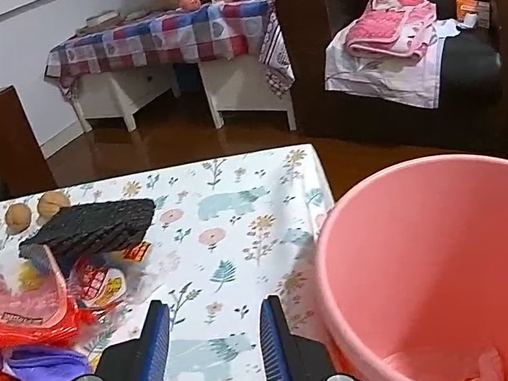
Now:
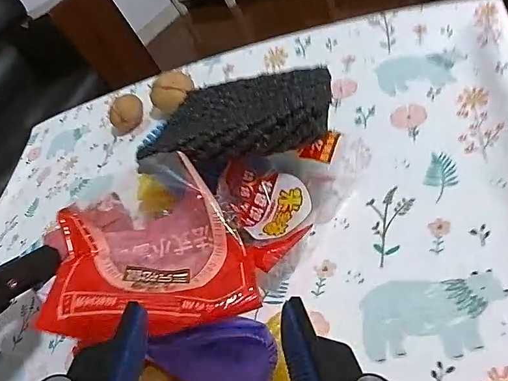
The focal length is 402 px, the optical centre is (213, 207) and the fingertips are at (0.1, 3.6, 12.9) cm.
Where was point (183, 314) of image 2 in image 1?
[33, 338]
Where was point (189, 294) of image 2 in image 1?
[39, 330]
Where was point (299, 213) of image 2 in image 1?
[118, 293]
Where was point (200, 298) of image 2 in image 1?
[45, 331]
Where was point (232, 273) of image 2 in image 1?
[67, 321]
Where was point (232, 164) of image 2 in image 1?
[80, 259]
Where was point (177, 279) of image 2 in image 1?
[34, 322]
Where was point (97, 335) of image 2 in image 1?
out of view
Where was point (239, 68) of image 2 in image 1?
[105, 193]
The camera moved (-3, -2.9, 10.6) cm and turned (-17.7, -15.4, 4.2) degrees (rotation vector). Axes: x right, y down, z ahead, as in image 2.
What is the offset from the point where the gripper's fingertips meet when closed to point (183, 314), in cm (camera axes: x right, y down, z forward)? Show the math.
In image 1: (33, 338)
Lens distortion: too large to triangulate
Estimated depth: about 14.6 cm
Right of the camera = (x - centre x) * depth / focal length = (183 - 213) * 14.6 / 402 = -1.1 cm
Down from the camera = (y - centre y) * depth / focal length = (314 - 207) * 14.6 / 402 = 3.9 cm
Offset = (right, down, depth) - fingertips = (-1.1, 3.9, 14.6) - (0.1, 3.6, 12.9) = (-1.2, 0.3, 1.7) cm
Would the fingertips close on that exact spot? no
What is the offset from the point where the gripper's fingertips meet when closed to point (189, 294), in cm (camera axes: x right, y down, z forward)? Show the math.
In image 1: (39, 330)
Lens distortion: too large to triangulate
Estimated depth: about 15.7 cm
Right of the camera = (x - centre x) * depth / focal length = (189 - 213) * 15.7 / 402 = -0.9 cm
Down from the camera = (y - centre y) * depth / focal length = (294 - 207) * 15.7 / 402 = 3.4 cm
Offset = (right, down, depth) - fingertips = (-0.9, 3.4, 15.7) - (0.1, 3.6, 12.9) = (-1.0, -0.2, 2.8) cm
Would the fingertips close on that exact spot? no
